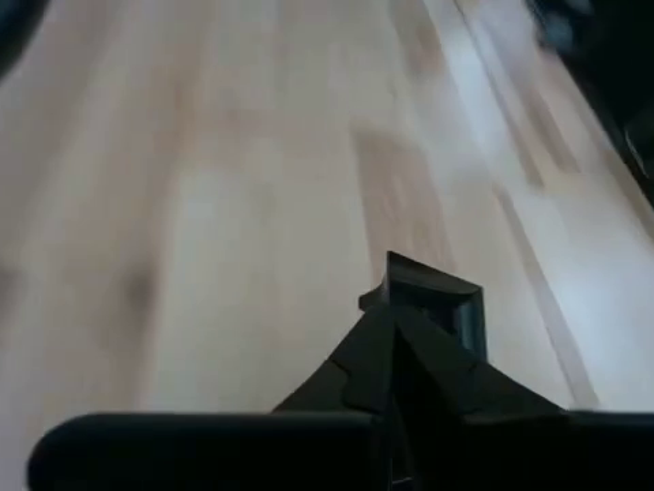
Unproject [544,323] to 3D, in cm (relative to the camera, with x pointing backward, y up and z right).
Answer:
(-21.2, -3.9, 10.8)

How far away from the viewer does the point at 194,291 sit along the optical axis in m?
0.171

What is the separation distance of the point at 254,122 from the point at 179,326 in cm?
12.1

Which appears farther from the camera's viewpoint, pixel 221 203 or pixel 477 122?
pixel 477 122

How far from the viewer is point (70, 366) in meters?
0.144

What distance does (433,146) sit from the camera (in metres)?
0.270

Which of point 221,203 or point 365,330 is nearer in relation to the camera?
point 365,330

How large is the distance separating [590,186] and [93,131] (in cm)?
30.3

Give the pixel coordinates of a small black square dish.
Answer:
(438, 303)

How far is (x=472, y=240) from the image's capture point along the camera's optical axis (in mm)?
231

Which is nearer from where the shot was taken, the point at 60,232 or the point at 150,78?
the point at 60,232

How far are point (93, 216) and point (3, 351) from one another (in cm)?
5.8

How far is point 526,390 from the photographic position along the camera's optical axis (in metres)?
0.062

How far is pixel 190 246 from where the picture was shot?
0.596 ft

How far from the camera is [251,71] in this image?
0.261m

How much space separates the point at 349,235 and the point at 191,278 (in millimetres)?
75

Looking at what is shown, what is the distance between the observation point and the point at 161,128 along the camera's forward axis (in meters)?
0.214

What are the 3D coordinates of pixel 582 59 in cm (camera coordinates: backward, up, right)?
(-42.0, 18.4, 25.2)
